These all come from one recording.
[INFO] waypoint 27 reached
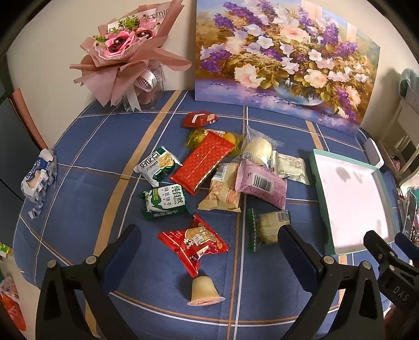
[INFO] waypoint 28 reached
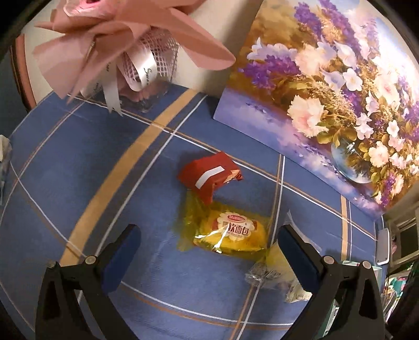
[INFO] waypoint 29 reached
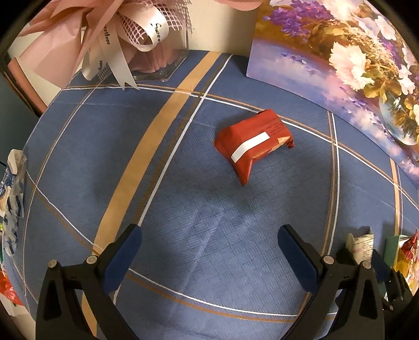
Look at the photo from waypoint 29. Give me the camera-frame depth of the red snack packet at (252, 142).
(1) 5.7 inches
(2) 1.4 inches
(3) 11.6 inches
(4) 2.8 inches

1

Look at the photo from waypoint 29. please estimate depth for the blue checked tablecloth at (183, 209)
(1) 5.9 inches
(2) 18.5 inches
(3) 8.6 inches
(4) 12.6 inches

1

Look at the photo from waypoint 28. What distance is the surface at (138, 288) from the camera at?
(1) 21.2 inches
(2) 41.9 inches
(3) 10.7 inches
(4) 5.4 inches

4

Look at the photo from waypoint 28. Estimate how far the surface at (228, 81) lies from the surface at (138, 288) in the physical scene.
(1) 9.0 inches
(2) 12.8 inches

2

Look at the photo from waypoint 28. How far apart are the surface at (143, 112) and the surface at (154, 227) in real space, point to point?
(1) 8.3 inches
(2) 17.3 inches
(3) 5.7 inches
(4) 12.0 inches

1

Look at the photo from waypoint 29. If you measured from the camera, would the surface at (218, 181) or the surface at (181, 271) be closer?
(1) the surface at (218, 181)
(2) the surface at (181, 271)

2

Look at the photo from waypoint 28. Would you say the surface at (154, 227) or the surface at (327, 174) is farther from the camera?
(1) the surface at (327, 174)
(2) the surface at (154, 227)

1

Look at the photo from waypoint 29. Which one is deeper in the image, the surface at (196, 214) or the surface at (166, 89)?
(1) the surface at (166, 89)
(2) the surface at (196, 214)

1

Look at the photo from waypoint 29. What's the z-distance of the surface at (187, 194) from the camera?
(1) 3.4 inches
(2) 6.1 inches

2

